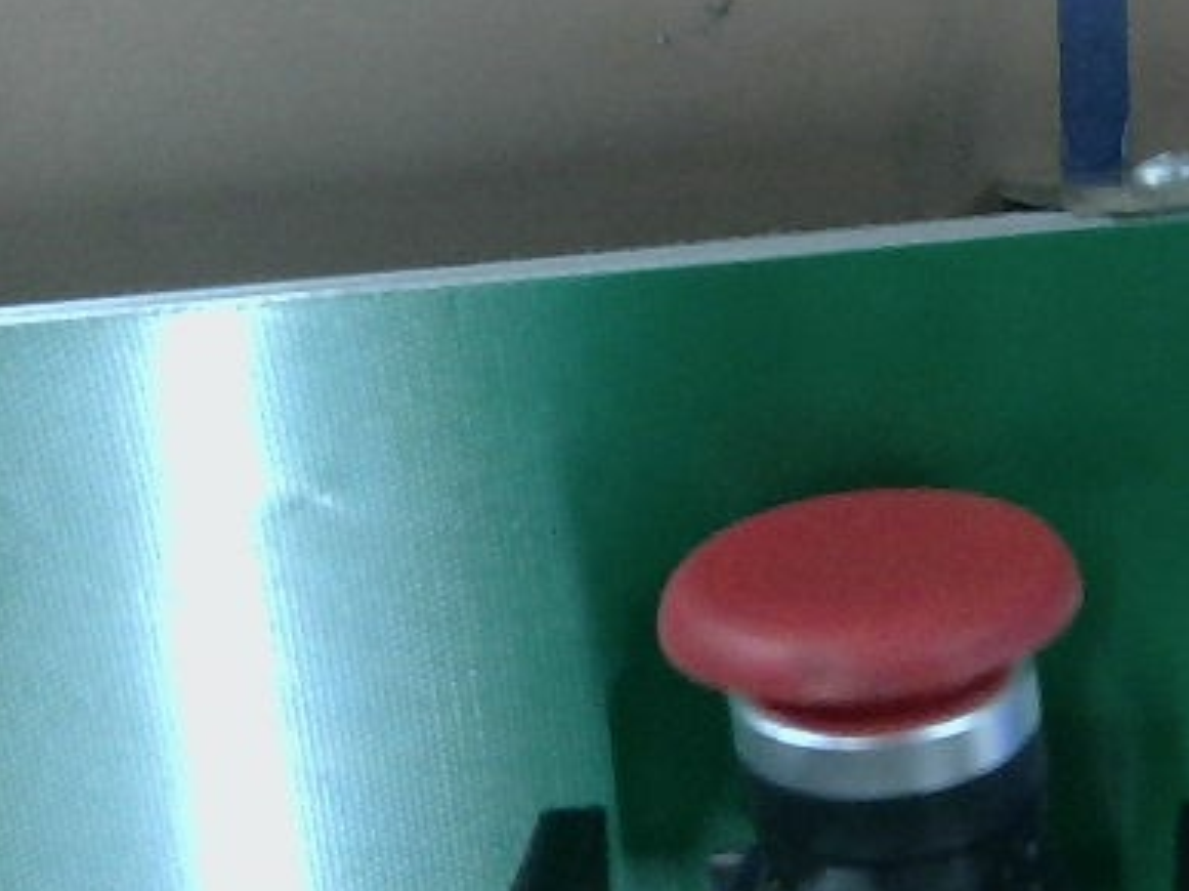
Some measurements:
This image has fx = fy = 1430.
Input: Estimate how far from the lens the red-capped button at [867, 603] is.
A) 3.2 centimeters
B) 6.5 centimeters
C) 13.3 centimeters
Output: C)
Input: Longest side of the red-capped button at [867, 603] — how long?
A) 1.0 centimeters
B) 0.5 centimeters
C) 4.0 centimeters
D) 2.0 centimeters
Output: C)
